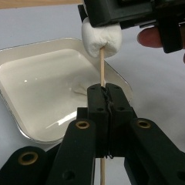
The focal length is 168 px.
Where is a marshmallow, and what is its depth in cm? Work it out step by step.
Position in the image: (101, 38)
Edges: (82, 35), (121, 43)
Apparent span = sqrt((121 - 82)^2 + (43 - 35)^2) = 40 px
Real span: about 2.2 cm
Depth = focal length * real span / apparent span = 168 * 2.2 / 40 = 9.2 cm
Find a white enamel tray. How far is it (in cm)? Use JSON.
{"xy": [33, 102], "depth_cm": 19.7}
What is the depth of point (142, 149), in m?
0.060
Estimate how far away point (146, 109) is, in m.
0.234
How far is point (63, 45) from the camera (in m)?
0.273
